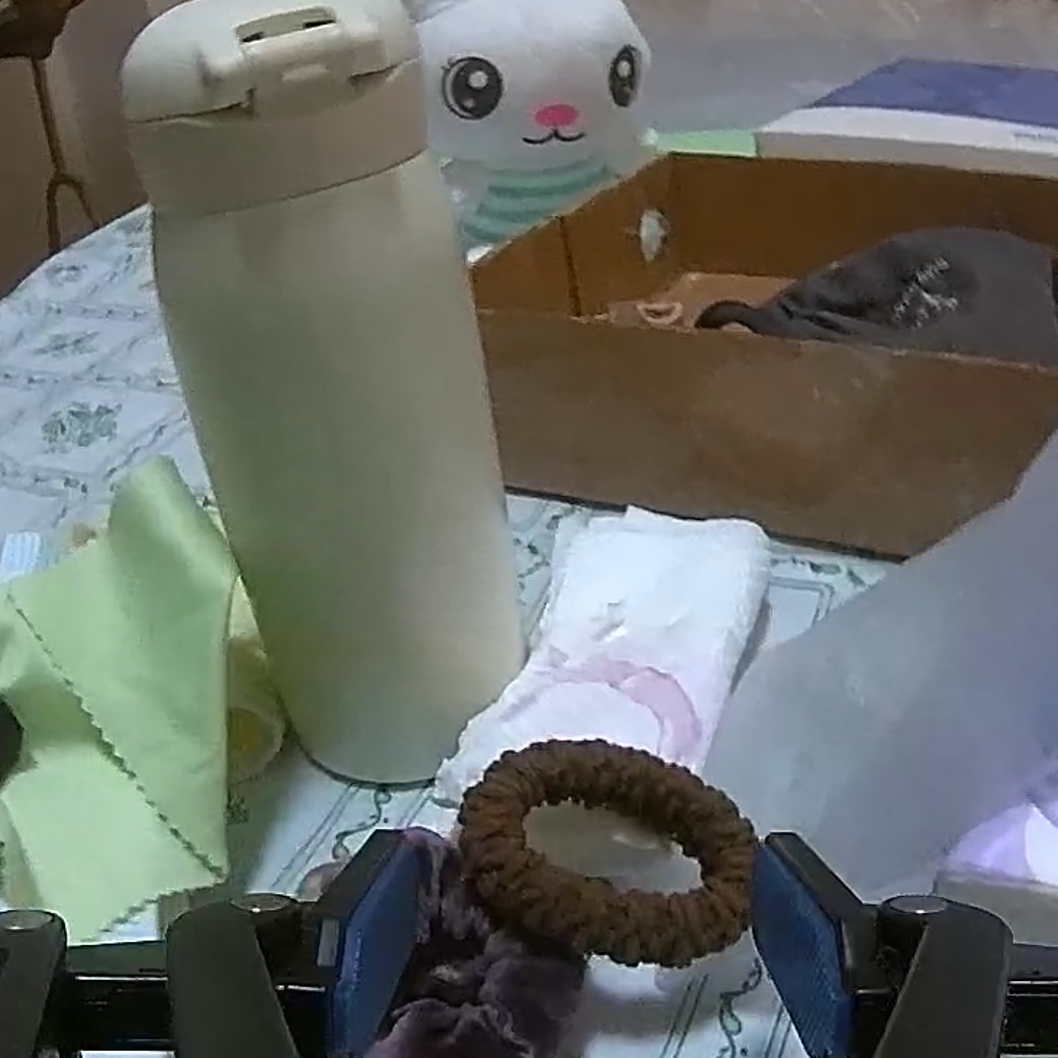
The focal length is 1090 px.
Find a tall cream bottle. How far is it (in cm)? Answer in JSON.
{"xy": [339, 393], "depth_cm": 20.9}
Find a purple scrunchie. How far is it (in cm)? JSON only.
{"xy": [470, 1023], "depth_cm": 17.9}
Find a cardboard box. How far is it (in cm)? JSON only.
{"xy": [731, 436], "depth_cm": 30.6}
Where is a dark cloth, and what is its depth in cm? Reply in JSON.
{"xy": [934, 292], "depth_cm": 37.8}
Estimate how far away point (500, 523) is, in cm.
25.5
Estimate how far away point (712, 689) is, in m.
0.24
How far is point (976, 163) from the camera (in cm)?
46.6
